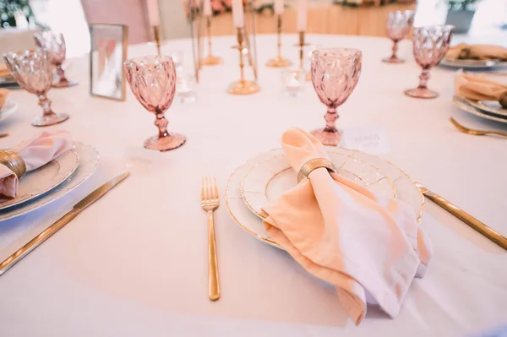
Query: Which is the more distant of the surface at [117, 222] and the pink wine glass seen at [334, 85]?
Result: the pink wine glass seen at [334, 85]
Query: Is the white dinner plate seen at [255, 221] nearer to the point the photo was taken from than the stacked plate seen at [282, 179]? (yes/no)
Result: yes
Query: How far is it from the surface at [117, 222] over to the stacked plate seen at [282, 179] in mm?
Result: around 239 mm
Query: So how far is the white dinner plate seen at [255, 221] from the pink wine glass seen at [334, 85] in mm?
Result: around 352 mm
Query: What's the depth to the surface at [456, 251] in mm?
Result: around 477 mm
Query: what depth is the surface at [195, 237] at
Report lengths in mm.
Result: around 527 mm
